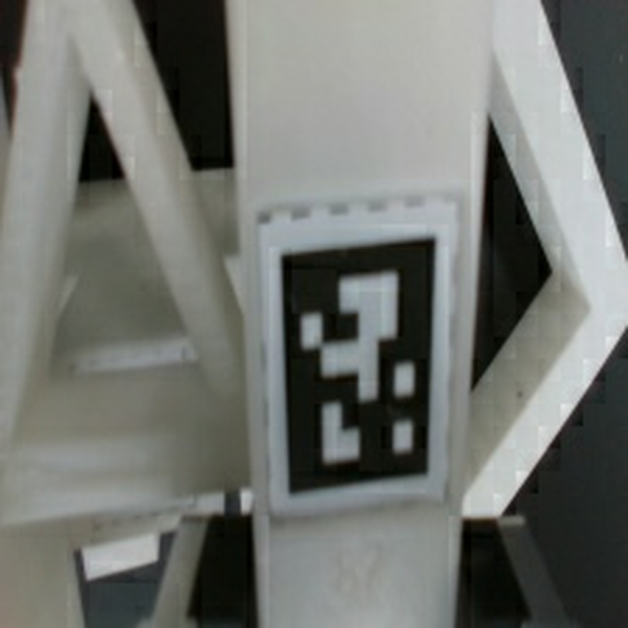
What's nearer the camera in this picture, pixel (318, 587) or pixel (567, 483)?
Pixel (318, 587)
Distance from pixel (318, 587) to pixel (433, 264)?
Approximately 3.3 centimetres
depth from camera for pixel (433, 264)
Approximately 6.1 centimetres
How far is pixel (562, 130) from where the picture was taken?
Approximately 18.7 centimetres
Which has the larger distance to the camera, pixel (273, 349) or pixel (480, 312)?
Pixel (480, 312)
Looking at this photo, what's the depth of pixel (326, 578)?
Approximately 6.8 centimetres
